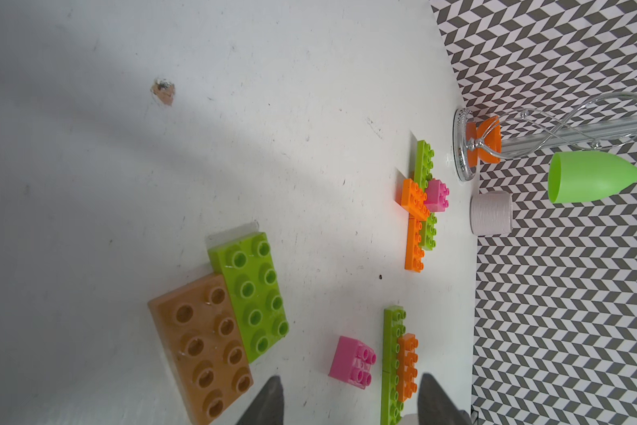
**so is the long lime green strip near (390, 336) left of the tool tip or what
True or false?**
false

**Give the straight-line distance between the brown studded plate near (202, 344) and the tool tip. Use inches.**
That's about 2.9 in.

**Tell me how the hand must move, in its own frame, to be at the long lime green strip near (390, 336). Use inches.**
You'd move 2.4 in right, 5.9 in down and 6.0 in forward.

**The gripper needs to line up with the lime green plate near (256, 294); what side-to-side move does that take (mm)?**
About 45 mm left.

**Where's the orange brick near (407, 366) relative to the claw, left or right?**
From what I can see, right.

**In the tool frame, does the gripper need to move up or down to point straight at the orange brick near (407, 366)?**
For pointing at the orange brick near (407, 366), the required vertical shift in the tool frame is down.

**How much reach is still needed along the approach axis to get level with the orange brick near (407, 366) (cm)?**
That'd be 14.2 cm.

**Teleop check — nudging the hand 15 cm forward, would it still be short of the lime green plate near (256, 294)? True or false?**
false

